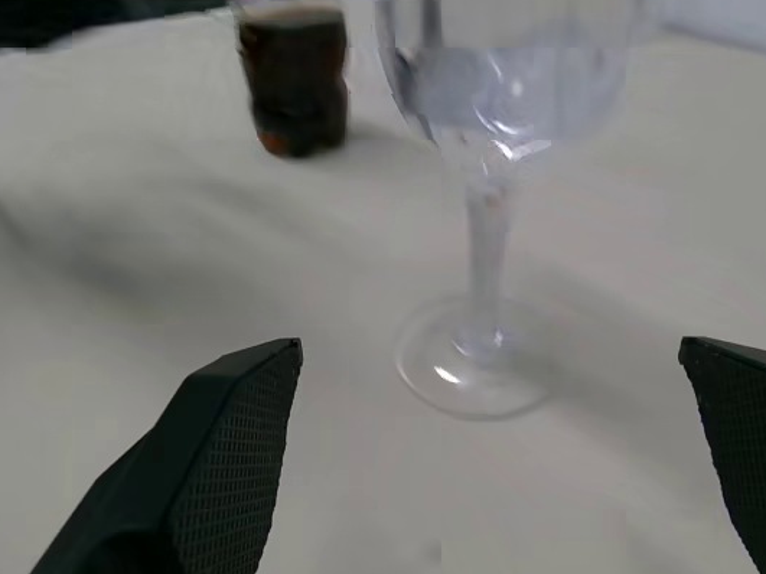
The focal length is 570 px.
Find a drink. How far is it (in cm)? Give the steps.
Pixel: (292, 49)
Opposite edges: (287, 8), (312, 150)
Apparent size = √((312 - 287)² + (150 - 8)²) = 144 px
Actual size ≈ 8.5 cm
Depth = focal length · actual size / apparent size = 570 · 8.5 / 144 = 33.6 cm
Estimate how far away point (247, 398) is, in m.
0.08
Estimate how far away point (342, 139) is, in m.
0.39
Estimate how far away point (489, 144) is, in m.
0.16
